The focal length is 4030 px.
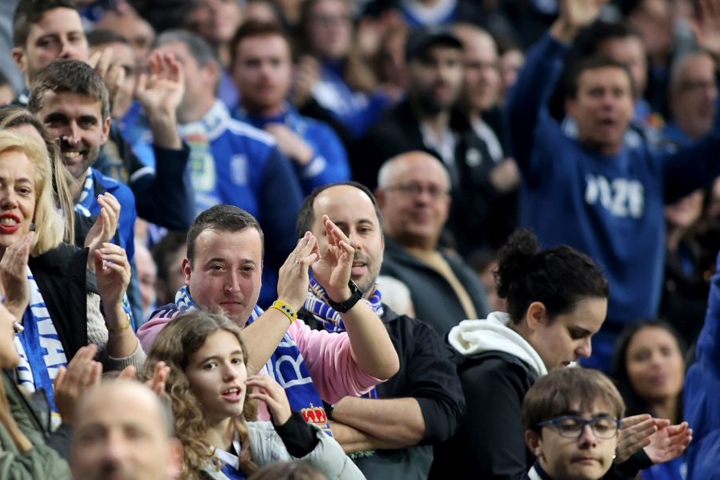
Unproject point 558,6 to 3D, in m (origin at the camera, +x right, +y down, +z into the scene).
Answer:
(1.24, -1.46, 25.20)

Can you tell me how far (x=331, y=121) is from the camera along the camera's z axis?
825 inches

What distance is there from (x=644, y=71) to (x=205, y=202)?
530 centimetres

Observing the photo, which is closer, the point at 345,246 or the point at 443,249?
the point at 345,246

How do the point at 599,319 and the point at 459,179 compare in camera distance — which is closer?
the point at 599,319

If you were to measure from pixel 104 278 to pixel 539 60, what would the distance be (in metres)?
6.47

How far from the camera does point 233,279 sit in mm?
12978

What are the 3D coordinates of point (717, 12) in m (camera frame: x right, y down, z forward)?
(1.74, -1.11, 19.70)

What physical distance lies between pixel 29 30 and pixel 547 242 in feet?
11.2

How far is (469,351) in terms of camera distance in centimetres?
1389

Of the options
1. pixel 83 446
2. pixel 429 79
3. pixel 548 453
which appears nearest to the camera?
pixel 83 446

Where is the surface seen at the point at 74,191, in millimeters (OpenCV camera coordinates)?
(-1010, -172, 14234)

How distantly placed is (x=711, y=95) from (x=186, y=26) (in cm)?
324

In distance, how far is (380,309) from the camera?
1399 centimetres

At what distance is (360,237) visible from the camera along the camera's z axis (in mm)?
13953

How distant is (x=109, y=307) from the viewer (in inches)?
496

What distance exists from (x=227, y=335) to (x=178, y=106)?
22.4 ft

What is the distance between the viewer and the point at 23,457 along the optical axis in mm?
10296

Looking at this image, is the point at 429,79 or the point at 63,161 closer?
the point at 63,161

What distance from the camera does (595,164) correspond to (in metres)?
19.0

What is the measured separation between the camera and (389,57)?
77.1 ft

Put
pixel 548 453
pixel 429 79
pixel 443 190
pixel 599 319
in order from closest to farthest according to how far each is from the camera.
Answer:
pixel 548 453
pixel 599 319
pixel 443 190
pixel 429 79

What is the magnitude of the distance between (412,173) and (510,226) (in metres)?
3.63
